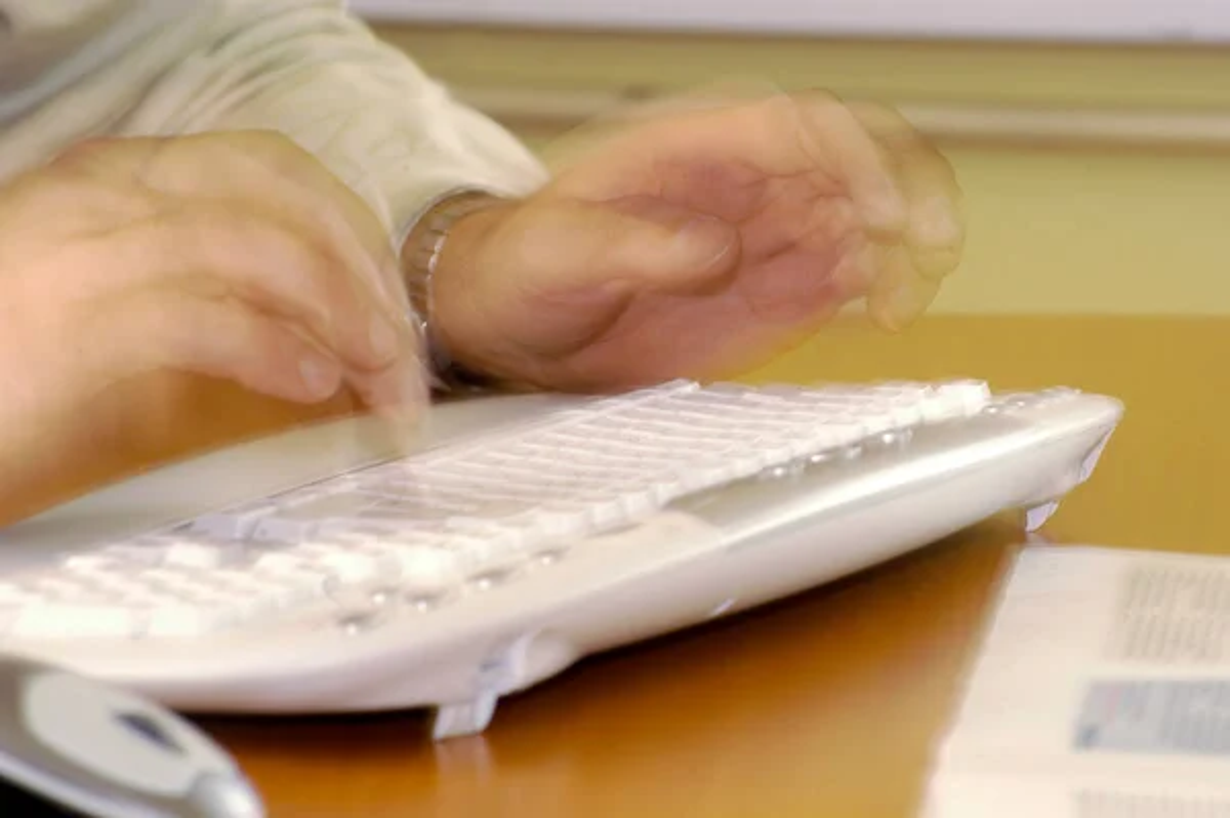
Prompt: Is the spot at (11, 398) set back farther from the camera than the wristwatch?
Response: No

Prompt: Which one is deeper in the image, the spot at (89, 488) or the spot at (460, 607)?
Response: The spot at (89, 488) sits farther back.

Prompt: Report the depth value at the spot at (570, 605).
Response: Somewhere near 63.4 centimetres.

